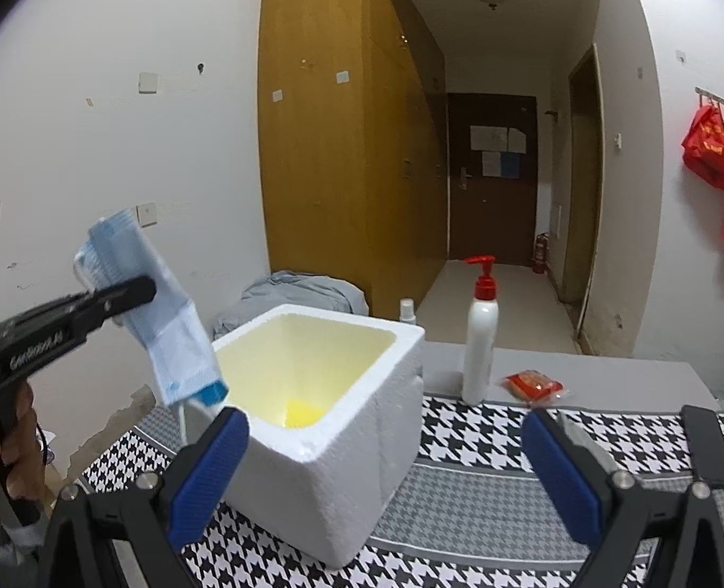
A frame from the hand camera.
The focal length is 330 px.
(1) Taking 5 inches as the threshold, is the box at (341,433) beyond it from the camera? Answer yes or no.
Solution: yes
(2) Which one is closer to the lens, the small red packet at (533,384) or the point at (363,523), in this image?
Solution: the point at (363,523)
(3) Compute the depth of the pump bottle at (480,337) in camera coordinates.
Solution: approximately 38.0 centimetres
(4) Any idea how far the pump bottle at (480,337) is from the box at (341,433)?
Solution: approximately 25.9 centimetres
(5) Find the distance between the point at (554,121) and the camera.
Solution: approximately 270.7 centimetres
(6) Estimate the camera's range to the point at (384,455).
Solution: approximately 24.0 centimetres
